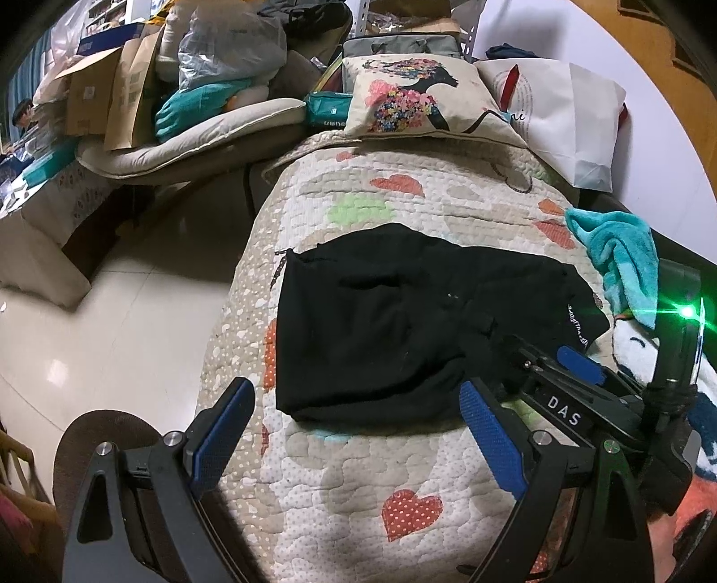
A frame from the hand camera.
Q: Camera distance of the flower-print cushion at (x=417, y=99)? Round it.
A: 0.42 m
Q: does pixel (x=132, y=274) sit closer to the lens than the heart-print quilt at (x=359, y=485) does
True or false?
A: false
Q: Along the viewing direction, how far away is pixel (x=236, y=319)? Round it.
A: 0.29 m
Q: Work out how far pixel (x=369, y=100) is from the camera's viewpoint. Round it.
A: 0.44 m
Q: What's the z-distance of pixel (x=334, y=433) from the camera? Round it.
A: 0.20 m
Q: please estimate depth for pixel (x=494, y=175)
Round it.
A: 0.51 m
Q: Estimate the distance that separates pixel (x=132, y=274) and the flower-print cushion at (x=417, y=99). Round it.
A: 1.00 m
